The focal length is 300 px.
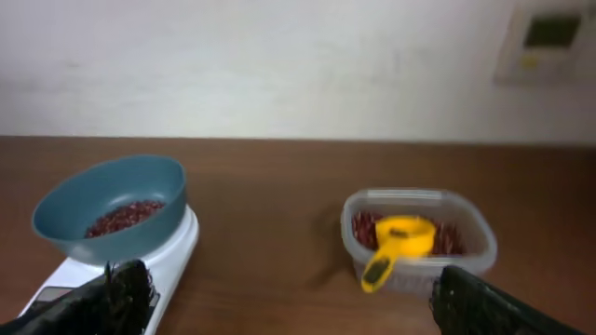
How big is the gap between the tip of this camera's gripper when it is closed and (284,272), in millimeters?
305

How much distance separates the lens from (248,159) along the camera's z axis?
61.9cm

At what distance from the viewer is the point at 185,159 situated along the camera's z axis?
2.056 feet

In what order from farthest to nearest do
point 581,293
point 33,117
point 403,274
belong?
point 33,117
point 581,293
point 403,274

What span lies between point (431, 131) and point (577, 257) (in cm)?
33.6

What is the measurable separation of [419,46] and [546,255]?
393mm

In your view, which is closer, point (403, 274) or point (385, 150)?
point (403, 274)

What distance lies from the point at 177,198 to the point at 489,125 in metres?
0.628

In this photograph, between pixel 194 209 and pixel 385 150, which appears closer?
pixel 194 209

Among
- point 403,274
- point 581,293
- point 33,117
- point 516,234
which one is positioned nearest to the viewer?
point 403,274

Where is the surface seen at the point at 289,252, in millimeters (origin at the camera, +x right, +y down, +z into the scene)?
(-8, 116, 409)

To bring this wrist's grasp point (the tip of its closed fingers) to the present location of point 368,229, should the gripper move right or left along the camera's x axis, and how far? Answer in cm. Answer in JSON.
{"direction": "right", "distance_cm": 9.0}

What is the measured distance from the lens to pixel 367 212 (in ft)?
1.286

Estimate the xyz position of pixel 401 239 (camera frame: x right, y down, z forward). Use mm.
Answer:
(115, 79, 325)

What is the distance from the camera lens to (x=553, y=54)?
53.8 centimetres

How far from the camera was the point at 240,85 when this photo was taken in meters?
0.635

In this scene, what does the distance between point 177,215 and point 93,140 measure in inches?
20.05

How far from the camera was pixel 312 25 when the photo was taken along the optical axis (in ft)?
1.836

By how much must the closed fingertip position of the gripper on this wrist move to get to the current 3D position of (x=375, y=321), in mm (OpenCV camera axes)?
(87, 132, 229)

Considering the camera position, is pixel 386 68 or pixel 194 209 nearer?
pixel 194 209

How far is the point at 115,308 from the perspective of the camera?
0.078m

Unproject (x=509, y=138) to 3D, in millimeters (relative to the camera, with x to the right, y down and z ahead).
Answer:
(462, -62, 645)

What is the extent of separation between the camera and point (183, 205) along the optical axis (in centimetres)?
37.8

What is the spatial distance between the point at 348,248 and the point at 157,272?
0.227m

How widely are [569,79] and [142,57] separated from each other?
0.841 m

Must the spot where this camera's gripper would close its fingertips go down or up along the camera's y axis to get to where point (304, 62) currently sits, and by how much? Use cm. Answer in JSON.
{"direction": "up", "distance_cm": 24.1}

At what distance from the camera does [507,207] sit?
1.551ft
